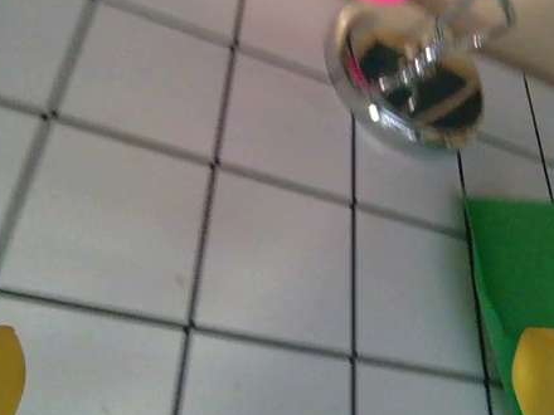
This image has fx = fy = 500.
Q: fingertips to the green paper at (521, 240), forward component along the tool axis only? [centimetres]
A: 22.4 cm
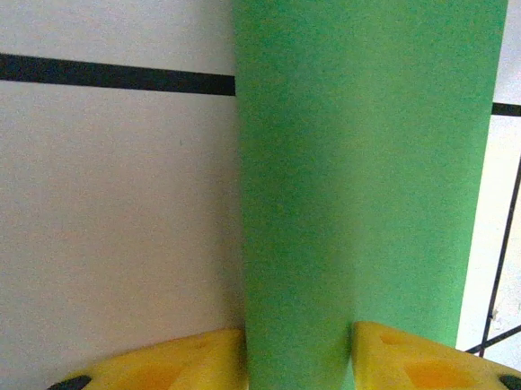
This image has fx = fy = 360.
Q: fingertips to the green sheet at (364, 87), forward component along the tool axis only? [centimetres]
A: 1.3 cm
